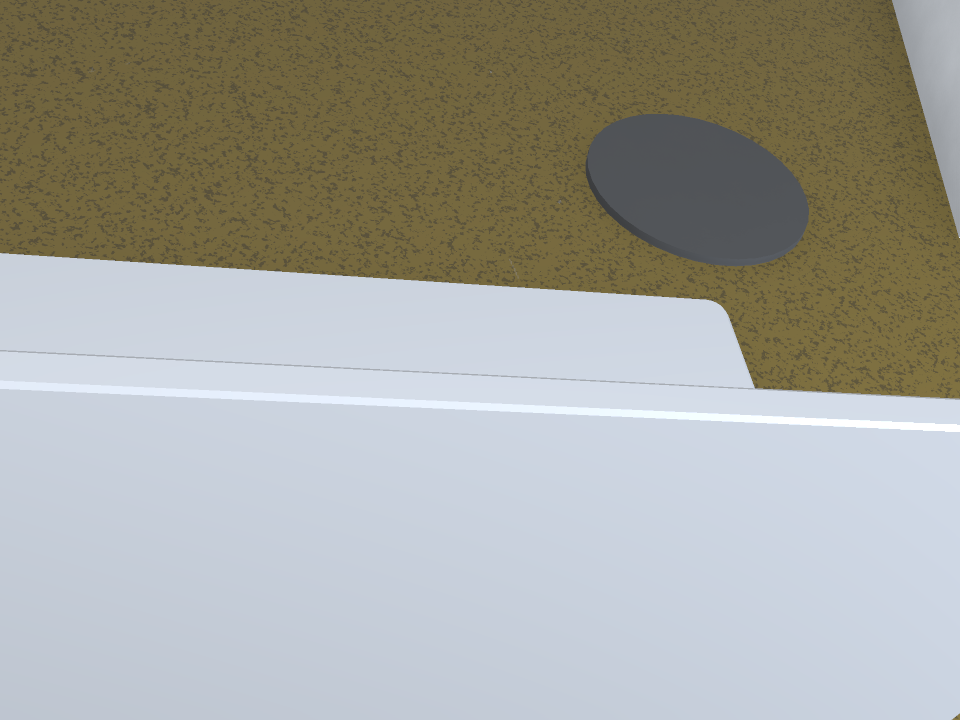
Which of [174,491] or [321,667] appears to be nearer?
[174,491]

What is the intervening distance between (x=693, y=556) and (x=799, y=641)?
0.062 metres

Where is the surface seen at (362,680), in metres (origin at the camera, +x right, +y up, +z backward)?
(-0.029, -0.079, -0.370)

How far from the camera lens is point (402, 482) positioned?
0.293m

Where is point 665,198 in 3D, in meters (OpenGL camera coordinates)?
(0.082, 0.071, -0.664)

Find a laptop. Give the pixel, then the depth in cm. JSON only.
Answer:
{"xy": [450, 509], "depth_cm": 30.4}

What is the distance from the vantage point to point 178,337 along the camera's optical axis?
529 millimetres

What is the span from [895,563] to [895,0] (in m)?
0.578

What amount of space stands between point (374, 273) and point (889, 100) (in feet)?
1.065

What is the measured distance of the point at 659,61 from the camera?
75.3cm

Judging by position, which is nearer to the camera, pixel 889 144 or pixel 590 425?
pixel 590 425

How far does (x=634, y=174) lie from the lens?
672 millimetres

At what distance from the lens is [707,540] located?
32.6 cm

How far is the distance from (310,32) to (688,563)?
0.439 m

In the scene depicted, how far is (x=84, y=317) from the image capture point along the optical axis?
0.526 meters

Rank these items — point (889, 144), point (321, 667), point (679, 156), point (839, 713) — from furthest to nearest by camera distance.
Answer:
point (889, 144)
point (679, 156)
point (839, 713)
point (321, 667)

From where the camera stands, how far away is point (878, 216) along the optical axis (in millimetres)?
696

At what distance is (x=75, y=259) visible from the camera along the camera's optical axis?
54.6 cm
